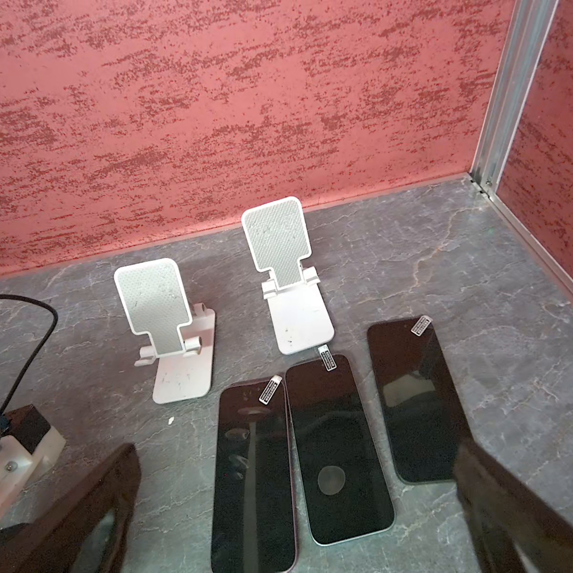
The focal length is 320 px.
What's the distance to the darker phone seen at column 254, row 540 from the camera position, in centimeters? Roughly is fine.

26 cm.

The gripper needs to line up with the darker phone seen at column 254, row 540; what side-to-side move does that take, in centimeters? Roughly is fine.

3 cm left.

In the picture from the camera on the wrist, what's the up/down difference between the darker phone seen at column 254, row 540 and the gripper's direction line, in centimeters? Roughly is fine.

21 cm down.

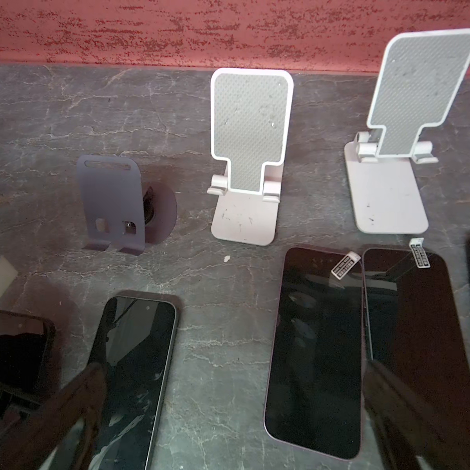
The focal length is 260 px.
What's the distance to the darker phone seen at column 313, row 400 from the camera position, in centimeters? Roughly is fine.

20 cm.

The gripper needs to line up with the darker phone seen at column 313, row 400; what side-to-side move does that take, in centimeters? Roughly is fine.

6 cm right.

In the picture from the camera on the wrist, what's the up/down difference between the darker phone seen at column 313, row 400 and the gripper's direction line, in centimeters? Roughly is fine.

11 cm down.

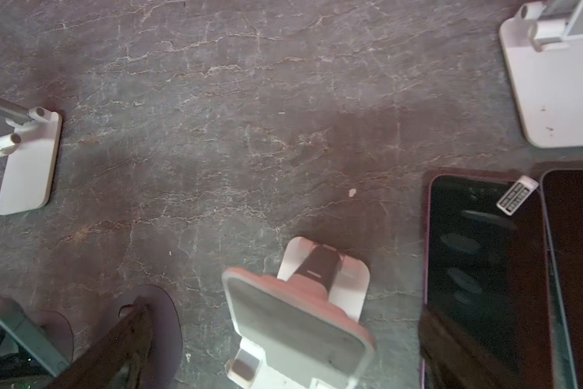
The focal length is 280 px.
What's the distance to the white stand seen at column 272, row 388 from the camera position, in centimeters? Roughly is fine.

20 cm.

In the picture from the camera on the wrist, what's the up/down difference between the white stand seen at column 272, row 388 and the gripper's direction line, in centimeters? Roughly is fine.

13 cm down.

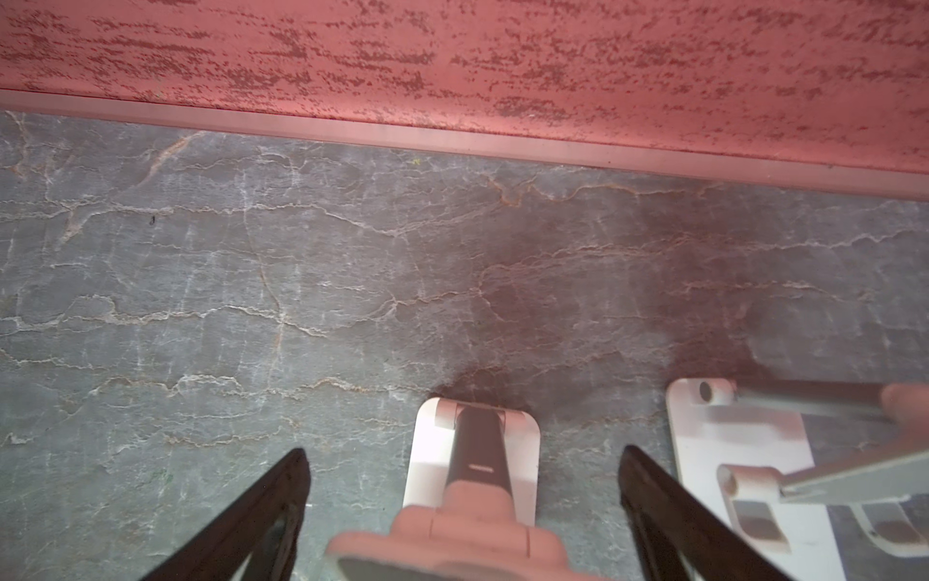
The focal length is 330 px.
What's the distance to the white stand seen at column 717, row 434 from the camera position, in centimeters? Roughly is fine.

17 cm.

